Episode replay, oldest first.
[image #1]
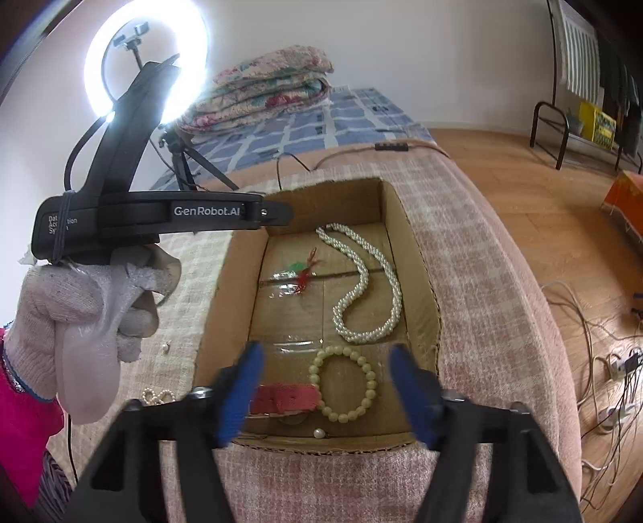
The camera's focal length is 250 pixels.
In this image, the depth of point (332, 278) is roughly 261 millimeters.
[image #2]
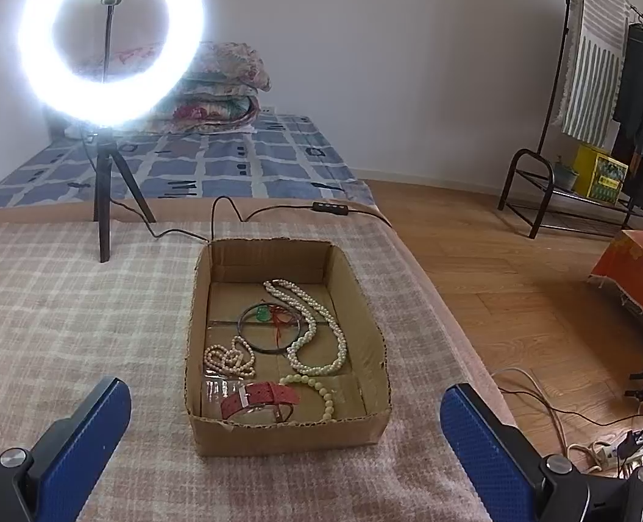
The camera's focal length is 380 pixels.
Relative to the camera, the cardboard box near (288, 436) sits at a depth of 263 millimeters.
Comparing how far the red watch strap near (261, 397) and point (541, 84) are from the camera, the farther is point (541, 84).
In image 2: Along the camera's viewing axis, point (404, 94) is 1720 millimeters out.
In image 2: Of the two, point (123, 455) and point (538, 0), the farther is point (538, 0).
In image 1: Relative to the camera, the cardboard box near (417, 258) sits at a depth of 187 millimeters.
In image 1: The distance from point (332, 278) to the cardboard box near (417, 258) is 100 millimeters.
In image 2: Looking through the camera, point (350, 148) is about 1835 millimeters away.
